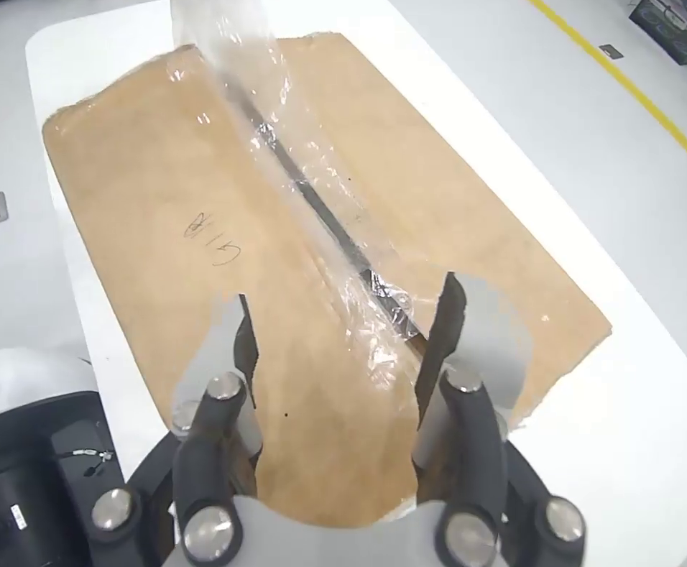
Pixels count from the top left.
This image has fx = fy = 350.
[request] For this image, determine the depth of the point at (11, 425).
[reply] 52.2 centimetres
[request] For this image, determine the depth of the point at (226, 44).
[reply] 25.1 centimetres
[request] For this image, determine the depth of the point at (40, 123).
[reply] 43.0 centimetres
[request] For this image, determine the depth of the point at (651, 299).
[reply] 119.7 centimetres
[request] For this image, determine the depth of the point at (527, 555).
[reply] 6.3 centimetres
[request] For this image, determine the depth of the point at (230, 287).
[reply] 18.6 centimetres
